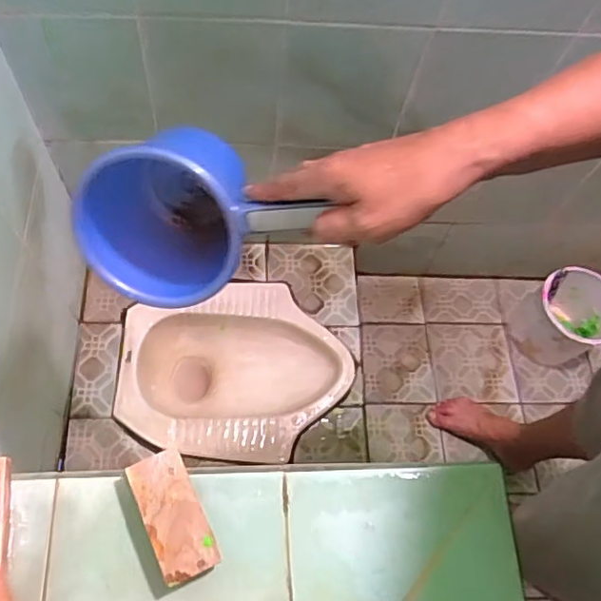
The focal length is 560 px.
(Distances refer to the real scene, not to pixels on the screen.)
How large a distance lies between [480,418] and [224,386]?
59.3 centimetres

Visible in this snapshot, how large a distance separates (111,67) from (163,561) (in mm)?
725

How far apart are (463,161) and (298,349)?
933 mm

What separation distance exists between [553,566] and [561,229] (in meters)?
0.90

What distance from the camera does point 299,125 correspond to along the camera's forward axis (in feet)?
3.20

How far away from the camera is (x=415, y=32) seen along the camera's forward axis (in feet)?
2.62

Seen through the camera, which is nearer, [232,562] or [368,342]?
[232,562]

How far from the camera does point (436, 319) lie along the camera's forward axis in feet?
4.87

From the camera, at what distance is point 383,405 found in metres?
1.37

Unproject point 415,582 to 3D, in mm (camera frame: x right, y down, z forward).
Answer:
(97, 242, 498)

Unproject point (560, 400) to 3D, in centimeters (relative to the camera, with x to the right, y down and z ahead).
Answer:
(63.1, 24.4, 142.7)

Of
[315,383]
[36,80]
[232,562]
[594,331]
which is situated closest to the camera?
[232,562]

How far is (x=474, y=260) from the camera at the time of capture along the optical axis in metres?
1.49

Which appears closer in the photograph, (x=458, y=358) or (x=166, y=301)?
(x=166, y=301)

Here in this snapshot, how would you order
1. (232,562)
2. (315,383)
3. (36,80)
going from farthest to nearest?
(315,383) > (36,80) > (232,562)

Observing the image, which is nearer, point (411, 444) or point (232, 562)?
point (232, 562)

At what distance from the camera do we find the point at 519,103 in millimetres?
368

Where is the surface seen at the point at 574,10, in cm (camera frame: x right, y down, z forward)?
(36.8, -39.0, 77.7)

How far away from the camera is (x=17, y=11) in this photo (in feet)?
2.45

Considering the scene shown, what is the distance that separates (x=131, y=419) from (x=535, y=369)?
99.5 cm

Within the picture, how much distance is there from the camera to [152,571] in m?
0.47

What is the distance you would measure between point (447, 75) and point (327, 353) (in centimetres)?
61.1

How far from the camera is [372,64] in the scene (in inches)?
33.76
